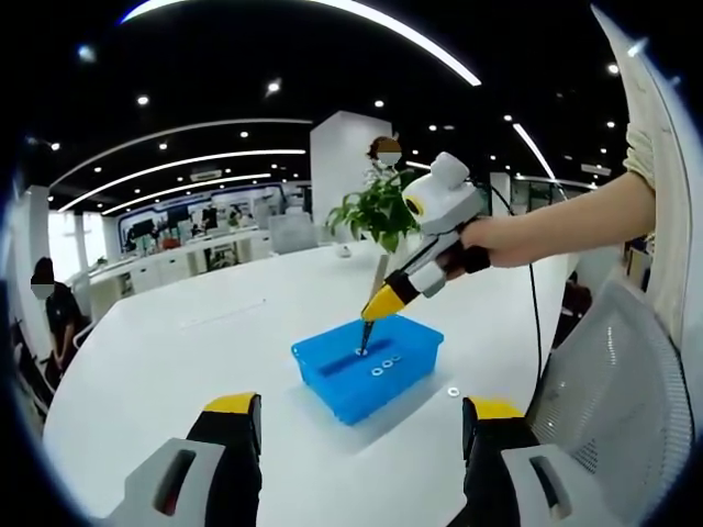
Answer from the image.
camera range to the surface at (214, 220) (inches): 159
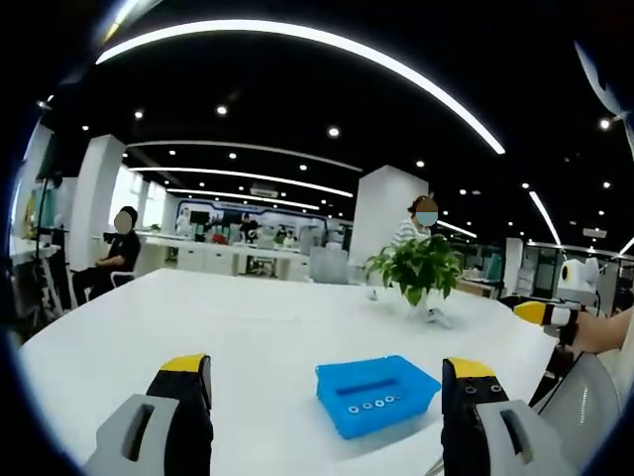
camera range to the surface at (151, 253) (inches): 95
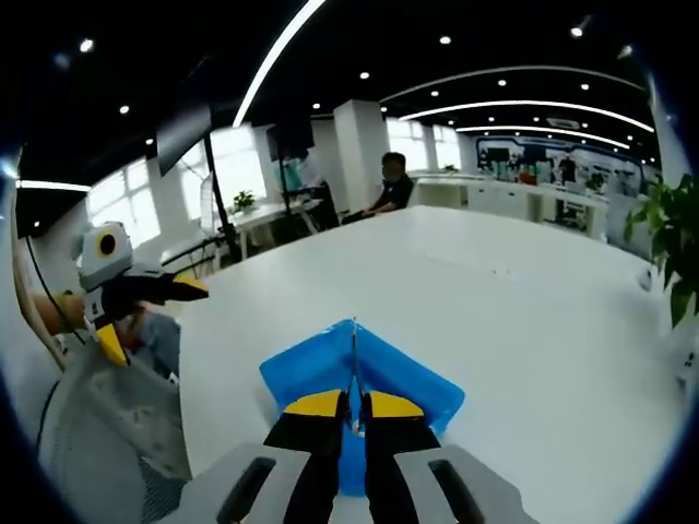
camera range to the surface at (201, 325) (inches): 16
